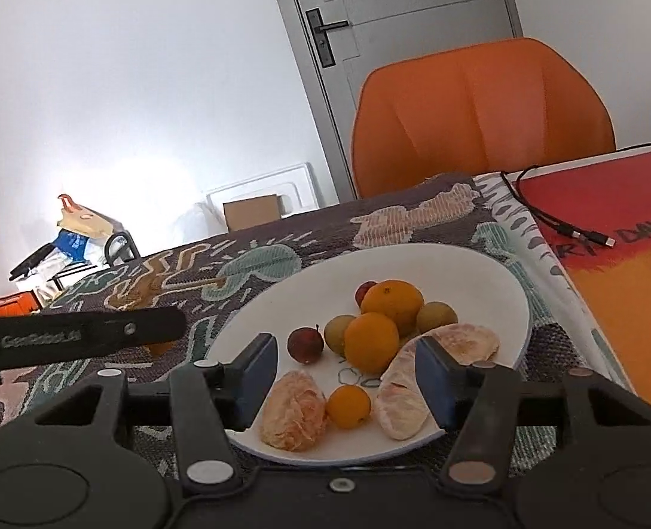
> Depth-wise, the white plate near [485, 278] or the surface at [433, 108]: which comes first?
the white plate near [485, 278]
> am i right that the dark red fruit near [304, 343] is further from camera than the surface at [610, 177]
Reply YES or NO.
NO
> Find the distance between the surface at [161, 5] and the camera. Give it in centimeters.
151.3 cm, roughly.
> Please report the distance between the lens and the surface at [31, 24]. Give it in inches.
Around 61.1 in.
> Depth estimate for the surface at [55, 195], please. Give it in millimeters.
About 1949 mm.
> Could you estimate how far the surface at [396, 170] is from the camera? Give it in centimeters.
Its depth is about 74.5 cm.
